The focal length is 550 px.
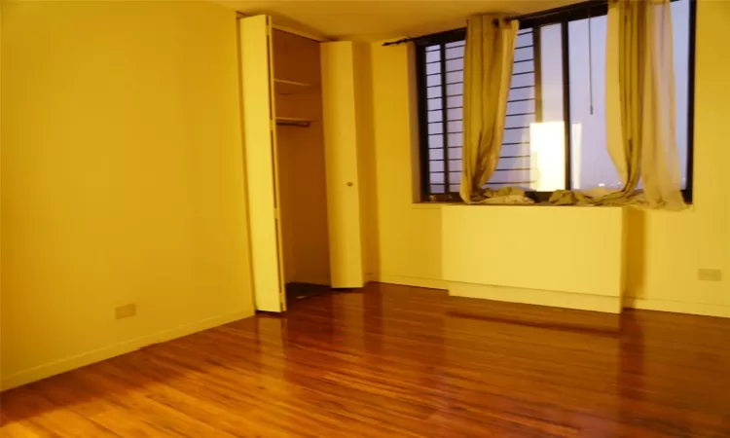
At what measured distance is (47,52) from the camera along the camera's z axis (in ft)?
10.2

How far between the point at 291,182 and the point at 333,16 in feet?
5.78

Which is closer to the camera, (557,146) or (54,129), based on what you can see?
(54,129)

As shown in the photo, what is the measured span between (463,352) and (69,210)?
2.51 meters

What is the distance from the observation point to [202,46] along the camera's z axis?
158 inches

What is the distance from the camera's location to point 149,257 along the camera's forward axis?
3680 millimetres

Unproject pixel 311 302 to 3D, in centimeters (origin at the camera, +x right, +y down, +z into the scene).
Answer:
(-47, 73, 481)

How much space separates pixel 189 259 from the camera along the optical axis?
13.0 feet

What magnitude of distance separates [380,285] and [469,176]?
1.46 metres

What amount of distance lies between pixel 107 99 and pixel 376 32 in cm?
255

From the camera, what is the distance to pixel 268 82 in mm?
4223

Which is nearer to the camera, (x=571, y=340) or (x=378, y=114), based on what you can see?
(x=571, y=340)

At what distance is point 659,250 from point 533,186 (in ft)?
3.61

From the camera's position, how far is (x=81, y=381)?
10.2 ft

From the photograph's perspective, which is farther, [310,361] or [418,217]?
[418,217]

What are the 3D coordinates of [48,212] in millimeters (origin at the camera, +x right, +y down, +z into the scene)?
(-1799, -36, 3111)

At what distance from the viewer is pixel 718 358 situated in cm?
312

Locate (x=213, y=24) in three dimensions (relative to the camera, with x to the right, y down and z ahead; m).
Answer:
(-1.13, -1.45, 4.10)

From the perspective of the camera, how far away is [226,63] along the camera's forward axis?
13.8 ft

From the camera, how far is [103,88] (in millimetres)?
3381

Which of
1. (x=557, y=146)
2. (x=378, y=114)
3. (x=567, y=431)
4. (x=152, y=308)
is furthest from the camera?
(x=378, y=114)

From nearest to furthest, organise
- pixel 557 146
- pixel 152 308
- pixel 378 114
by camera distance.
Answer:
pixel 152 308 → pixel 557 146 → pixel 378 114

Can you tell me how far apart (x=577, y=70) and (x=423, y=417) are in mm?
3199
